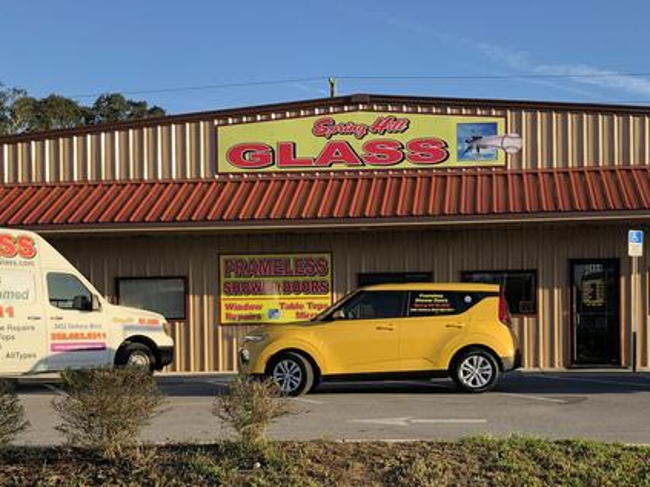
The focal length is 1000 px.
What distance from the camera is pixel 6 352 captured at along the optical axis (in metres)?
14.6

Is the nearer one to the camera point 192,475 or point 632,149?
point 192,475

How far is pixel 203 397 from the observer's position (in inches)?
533

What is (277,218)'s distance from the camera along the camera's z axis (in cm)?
1791

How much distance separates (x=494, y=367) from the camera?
13093 mm

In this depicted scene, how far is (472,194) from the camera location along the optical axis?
1814 centimetres

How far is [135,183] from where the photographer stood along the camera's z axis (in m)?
20.4

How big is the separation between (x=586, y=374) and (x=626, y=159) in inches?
174

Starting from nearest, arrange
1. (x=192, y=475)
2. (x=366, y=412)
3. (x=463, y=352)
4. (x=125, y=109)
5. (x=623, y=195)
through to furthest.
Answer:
1. (x=192, y=475)
2. (x=366, y=412)
3. (x=463, y=352)
4. (x=623, y=195)
5. (x=125, y=109)

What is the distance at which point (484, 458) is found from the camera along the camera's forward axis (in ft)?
22.4

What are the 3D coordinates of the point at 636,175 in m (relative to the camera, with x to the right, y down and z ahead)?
(5.74, -1.25, 18.10)

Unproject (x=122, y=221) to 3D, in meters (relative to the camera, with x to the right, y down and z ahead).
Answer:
(-3.64, -0.39, 18.31)

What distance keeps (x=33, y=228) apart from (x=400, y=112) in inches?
285

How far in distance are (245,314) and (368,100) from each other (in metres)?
4.82

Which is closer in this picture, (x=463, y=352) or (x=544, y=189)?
(x=463, y=352)

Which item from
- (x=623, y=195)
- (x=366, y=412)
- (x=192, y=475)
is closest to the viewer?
(x=192, y=475)

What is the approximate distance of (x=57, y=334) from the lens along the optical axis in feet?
49.2

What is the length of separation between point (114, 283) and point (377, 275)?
523 cm

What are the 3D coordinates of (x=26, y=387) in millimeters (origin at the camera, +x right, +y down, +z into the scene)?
(-4620, 2245, 15899)

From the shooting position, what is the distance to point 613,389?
44.5 feet

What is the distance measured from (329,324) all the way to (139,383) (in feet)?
20.4

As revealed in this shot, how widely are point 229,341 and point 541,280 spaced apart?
20.0 feet

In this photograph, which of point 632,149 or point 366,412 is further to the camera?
point 632,149
